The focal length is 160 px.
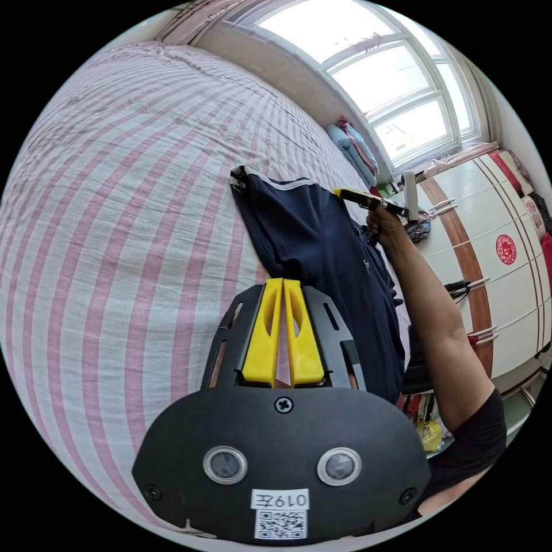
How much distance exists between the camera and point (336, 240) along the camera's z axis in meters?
0.282

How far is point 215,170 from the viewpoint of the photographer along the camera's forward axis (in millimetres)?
151

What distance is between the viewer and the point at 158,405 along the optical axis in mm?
67

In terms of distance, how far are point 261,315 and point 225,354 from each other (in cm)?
3.0

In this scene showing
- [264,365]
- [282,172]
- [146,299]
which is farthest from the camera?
[282,172]

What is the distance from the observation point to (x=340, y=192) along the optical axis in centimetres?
33.3

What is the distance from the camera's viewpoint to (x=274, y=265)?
164mm

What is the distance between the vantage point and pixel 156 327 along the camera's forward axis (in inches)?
3.41

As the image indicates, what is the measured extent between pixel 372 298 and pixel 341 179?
480mm

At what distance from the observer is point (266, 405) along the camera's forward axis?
1.81 inches

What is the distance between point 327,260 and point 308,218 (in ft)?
0.232

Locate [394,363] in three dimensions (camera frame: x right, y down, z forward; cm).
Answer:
(33.1, 23.7, 36.1)

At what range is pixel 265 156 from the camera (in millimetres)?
236

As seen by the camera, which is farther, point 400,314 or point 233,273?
point 400,314

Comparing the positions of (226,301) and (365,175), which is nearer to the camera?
(226,301)

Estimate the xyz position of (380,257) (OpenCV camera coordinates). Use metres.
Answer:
(0.363, -0.085, 0.514)

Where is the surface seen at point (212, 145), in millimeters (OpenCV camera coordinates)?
(-88, -178, 158)

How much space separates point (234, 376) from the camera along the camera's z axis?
60mm

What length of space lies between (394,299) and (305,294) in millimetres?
560

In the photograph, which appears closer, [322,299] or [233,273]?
[322,299]

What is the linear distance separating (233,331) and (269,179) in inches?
9.03

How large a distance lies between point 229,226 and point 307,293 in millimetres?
98

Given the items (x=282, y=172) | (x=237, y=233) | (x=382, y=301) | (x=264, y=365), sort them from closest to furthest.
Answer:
(x=264, y=365) < (x=237, y=233) < (x=282, y=172) < (x=382, y=301)
